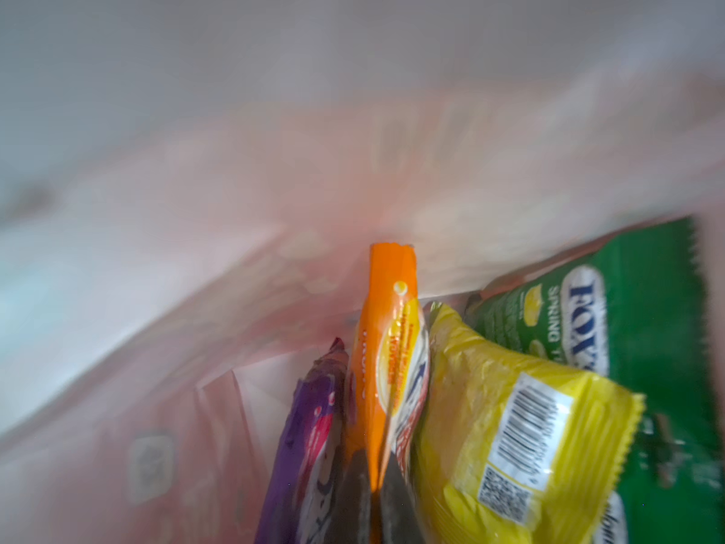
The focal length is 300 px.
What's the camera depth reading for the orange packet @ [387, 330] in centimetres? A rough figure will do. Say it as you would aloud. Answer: nine centimetres
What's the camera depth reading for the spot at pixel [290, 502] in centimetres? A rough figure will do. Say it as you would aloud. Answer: nine centimetres
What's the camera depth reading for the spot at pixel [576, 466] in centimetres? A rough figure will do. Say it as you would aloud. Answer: nine centimetres
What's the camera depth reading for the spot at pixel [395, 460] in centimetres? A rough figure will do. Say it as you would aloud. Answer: eight centimetres
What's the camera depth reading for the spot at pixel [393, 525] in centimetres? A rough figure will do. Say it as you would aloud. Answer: six centimetres
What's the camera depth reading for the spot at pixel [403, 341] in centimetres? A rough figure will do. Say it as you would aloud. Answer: nine centimetres
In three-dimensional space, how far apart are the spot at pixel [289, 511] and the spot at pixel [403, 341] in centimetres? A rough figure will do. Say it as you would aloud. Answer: six centimetres
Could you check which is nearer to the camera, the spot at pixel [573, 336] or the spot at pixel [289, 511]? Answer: the spot at pixel [289, 511]
